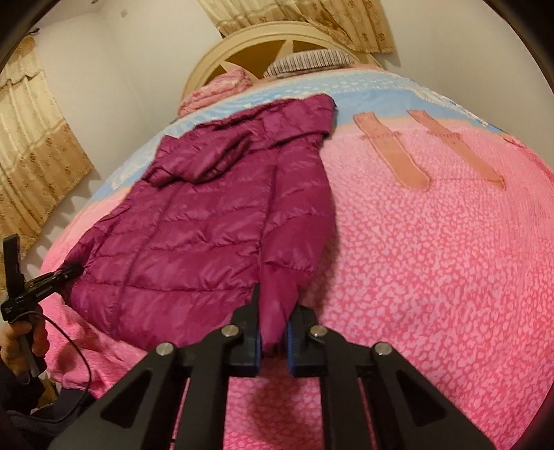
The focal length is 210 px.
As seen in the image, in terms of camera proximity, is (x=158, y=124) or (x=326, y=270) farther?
(x=158, y=124)

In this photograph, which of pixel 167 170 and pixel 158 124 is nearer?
pixel 167 170

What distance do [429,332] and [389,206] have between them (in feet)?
0.361

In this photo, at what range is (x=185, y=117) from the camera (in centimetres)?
120.9

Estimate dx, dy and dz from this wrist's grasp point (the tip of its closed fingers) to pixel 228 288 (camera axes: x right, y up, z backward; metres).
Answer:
(-0.033, -0.002, -0.023)

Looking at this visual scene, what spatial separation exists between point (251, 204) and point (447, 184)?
0.204 meters

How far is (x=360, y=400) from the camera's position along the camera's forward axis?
0.042 meters

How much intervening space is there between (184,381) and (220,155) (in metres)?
0.281

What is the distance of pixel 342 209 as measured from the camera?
18.2cm

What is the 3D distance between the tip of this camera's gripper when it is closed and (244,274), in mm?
32

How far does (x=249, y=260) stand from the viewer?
158mm

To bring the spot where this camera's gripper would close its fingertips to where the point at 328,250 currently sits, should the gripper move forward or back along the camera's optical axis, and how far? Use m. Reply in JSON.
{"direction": "forward", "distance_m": 0.032}

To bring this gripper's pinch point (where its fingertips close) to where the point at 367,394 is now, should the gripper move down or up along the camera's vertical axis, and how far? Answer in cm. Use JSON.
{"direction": "down", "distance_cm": 2.1}

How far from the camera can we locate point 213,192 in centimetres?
25.0

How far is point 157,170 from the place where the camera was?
33.0 cm

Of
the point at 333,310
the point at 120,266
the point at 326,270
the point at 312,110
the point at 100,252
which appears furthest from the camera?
the point at 312,110

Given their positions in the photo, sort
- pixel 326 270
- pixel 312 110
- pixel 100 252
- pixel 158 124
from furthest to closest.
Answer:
1. pixel 158 124
2. pixel 312 110
3. pixel 100 252
4. pixel 326 270

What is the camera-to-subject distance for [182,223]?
22.2 cm

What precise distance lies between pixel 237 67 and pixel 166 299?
6.492ft

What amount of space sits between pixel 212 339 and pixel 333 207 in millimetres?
155

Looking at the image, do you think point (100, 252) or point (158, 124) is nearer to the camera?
point (100, 252)

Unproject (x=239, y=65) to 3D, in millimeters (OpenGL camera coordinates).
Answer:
(-275, 1488, -1393)

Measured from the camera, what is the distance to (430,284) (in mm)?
111

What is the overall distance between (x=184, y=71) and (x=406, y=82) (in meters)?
1.928

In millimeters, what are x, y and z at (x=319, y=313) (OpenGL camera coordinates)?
(33, -51, -133)

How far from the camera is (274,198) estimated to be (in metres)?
0.198

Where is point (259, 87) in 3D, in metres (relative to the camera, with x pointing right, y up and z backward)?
(-0.068, 0.935, -1.094)
